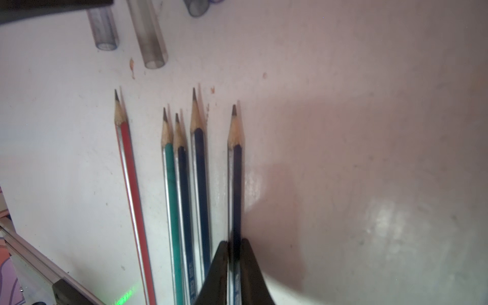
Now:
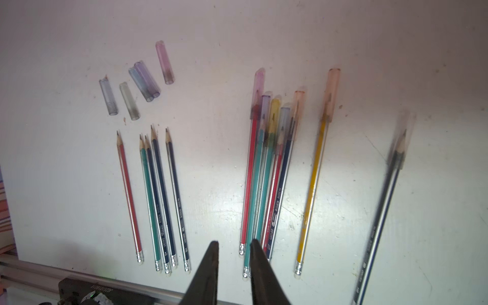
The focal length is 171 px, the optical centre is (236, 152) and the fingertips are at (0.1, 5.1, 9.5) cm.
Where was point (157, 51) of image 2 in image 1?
out of view
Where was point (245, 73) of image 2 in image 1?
out of view
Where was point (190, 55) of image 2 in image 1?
out of view
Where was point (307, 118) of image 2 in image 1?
out of view
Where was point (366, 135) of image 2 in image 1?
out of view
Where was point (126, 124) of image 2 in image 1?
[136, 76]
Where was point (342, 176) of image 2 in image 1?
out of view
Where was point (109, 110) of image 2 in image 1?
[97, 36]
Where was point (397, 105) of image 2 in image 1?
out of view
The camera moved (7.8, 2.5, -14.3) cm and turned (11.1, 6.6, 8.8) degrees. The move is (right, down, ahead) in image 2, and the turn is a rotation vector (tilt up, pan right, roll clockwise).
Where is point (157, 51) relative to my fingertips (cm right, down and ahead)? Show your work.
Match in image 1: out of view, so can't triangulate
Depth ≈ 22.2 cm
Right of the camera ≈ -10.2 cm
Down from the camera ≈ -12.2 cm
From the fingertips = (right, down, depth) - fingertips = (-10.2, -12.2, 22.2) - (0.1, 5.1, 9.5) = (-10.3, -17.3, 12.7) cm
Between the fingers? no
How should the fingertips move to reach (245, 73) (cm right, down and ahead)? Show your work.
Match in image 1: out of view, so can't triangulate
Depth ≈ 19.4 cm
Right of the camera ≈ 1.1 cm
Down from the camera ≈ -8.3 cm
From the fingertips = (right, down, depth) - fingertips = (1.1, -8.3, 19.4) - (0.1, 5.1, 9.5) = (1.0, -13.4, 9.9) cm
Between the fingers? no
